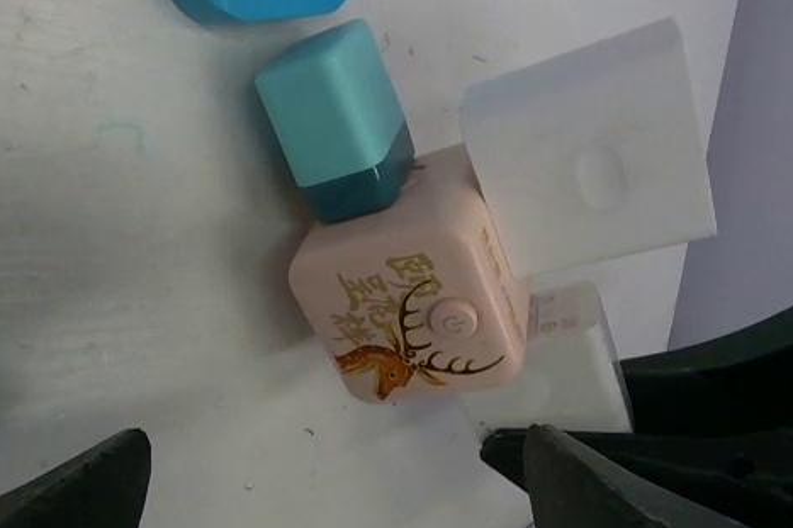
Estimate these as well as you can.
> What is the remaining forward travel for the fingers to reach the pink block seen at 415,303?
0.043 m.
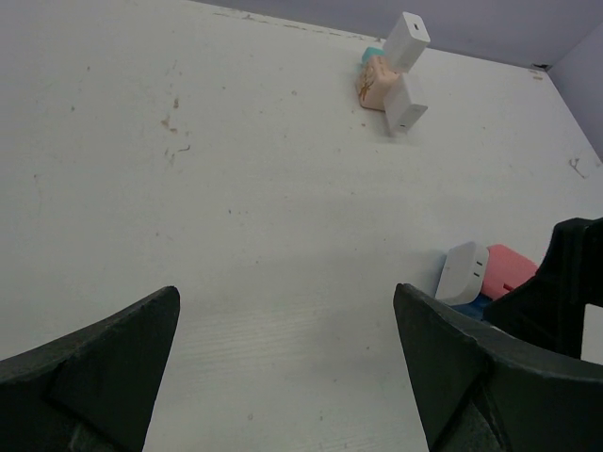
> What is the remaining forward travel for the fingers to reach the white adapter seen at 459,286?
0.121 m.
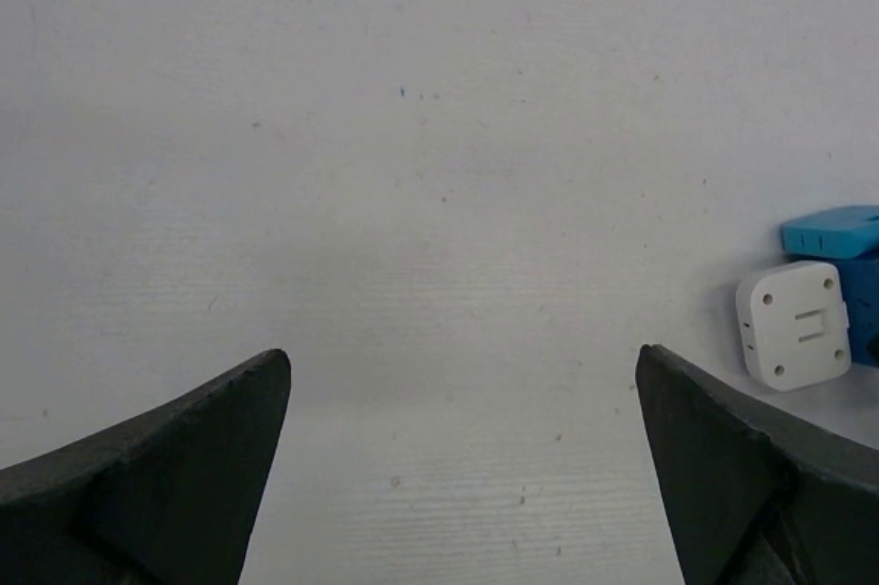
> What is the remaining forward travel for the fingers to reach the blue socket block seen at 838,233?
0.137 m.
